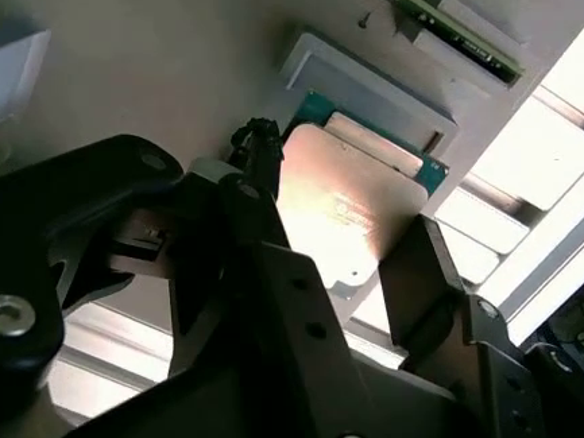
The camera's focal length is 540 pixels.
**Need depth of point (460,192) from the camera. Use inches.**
7.8

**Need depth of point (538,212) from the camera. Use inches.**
8.0

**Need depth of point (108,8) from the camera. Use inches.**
6.5

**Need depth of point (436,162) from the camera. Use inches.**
5.8

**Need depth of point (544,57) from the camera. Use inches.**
6.6

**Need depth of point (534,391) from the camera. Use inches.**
3.7

